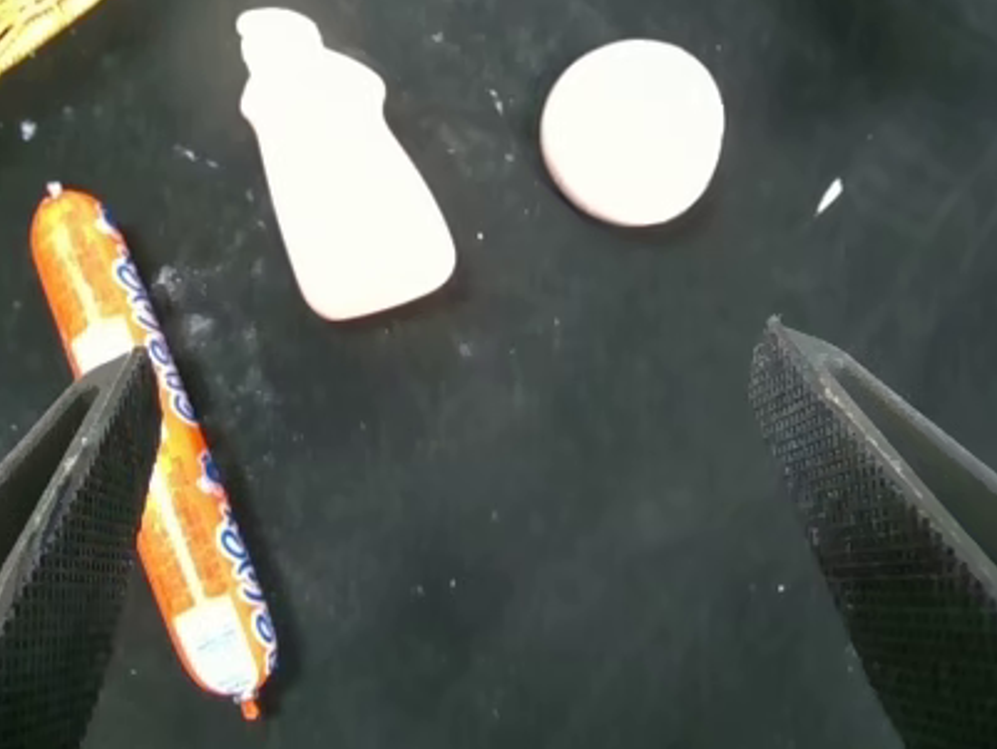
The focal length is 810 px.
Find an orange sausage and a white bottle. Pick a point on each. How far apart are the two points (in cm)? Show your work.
Orange sausage: at (192, 541), depth ~ 23.0 cm
White bottle: at (369, 242), depth ~ 26.6 cm
Gap across the image ~ 10.4 cm
Depth gap = 26.6 - 23.0 = 3.6 cm
Total distance = sqrt(gap across the image**2 + depth gap**2) = sqrt(10.4**2 + 3.6**2) = 11.0 cm
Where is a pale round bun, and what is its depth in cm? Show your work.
Pixel: (635, 110)
Edge pixels: (632, 41), (632, 225)
Span in pixels = 225 - 41 = 184 px
Physical span ~ 6.8 cm
Distance from the camera = focal length * physical span / span in pixels = 810 * 6.8 / 184 = 29.9 cm
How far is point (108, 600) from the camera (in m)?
0.09
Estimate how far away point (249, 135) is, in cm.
29.8
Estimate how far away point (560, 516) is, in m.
0.28
